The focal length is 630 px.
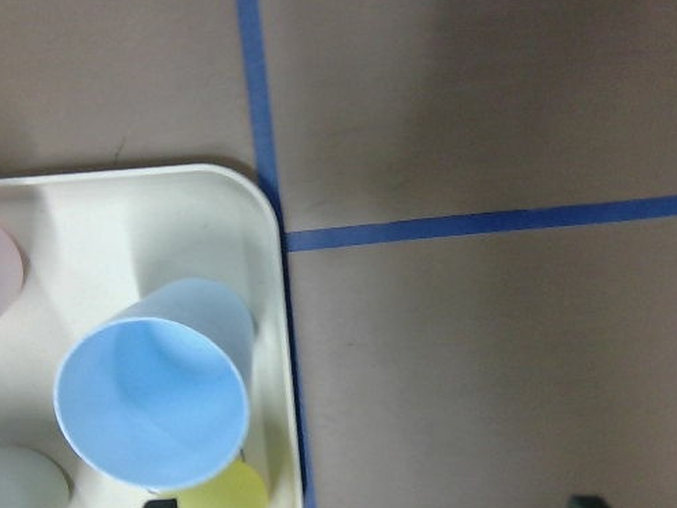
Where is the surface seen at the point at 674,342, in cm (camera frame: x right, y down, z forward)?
(17.4, 4.6, 32.7)

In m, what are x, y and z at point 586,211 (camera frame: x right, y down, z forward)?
(0.120, -0.020, 0.308)

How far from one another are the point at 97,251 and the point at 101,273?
1.2 cm

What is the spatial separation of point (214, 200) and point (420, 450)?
17.7 centimetres

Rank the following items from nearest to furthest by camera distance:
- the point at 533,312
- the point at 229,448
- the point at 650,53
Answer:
the point at 229,448 → the point at 650,53 → the point at 533,312

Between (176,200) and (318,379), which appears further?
(318,379)

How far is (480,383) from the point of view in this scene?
33.6cm

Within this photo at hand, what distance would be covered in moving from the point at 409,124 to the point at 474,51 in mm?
43

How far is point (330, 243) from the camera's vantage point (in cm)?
31.5

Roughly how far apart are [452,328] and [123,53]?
0.684 feet

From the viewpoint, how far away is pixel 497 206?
30.8 cm

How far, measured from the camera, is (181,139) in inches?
11.87

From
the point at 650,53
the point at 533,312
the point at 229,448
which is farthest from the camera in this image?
the point at 533,312

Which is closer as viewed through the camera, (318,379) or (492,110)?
(492,110)

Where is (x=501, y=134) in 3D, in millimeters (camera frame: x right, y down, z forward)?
(77, -56, 298)

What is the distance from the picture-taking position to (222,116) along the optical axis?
29.8cm

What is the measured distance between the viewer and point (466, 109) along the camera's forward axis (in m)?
0.295

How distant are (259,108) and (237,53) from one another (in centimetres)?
2.6

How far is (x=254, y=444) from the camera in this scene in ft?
1.132

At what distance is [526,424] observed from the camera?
0.342 metres

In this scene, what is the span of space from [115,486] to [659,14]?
366 millimetres

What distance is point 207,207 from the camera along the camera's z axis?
1.008ft

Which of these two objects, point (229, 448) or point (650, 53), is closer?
point (229, 448)
